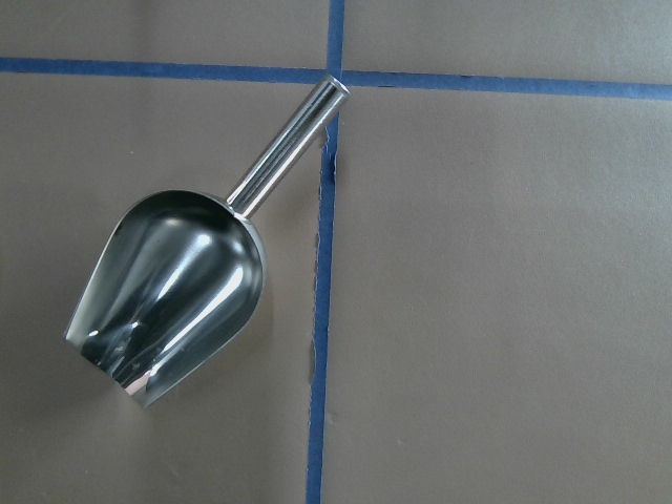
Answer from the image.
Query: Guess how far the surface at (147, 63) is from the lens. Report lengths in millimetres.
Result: 328
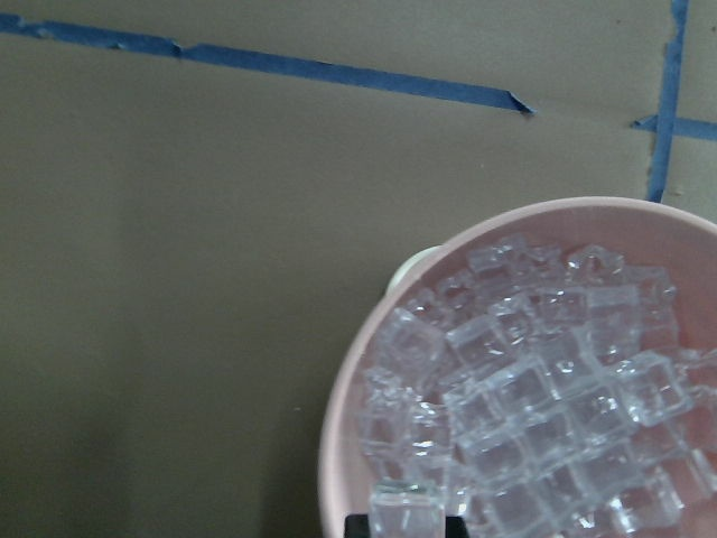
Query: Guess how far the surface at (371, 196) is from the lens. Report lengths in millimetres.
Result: 282
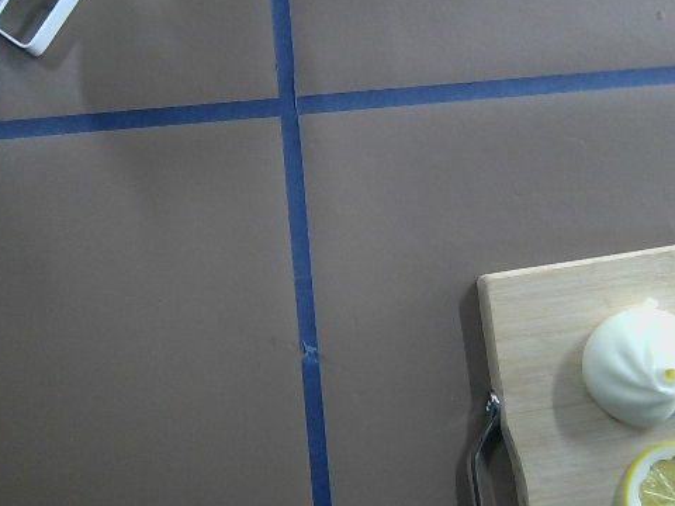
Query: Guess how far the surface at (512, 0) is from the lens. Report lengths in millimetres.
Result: 367
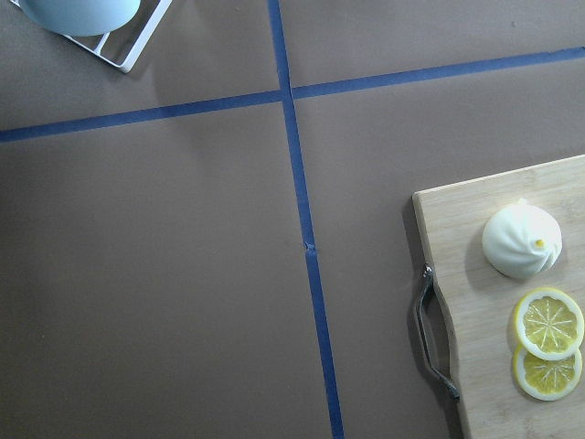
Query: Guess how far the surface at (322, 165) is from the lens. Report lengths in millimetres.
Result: 369
